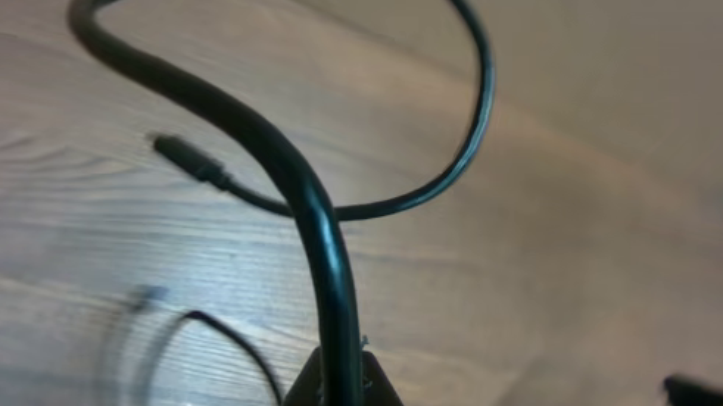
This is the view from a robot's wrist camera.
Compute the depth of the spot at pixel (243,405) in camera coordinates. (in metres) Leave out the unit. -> 0.450
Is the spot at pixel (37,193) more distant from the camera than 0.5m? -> no
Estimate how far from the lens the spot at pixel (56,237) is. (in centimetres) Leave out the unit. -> 41.0
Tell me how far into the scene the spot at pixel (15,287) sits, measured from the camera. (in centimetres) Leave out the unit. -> 38.8
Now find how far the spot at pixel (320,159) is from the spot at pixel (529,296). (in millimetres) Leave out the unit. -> 333
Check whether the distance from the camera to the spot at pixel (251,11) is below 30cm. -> no
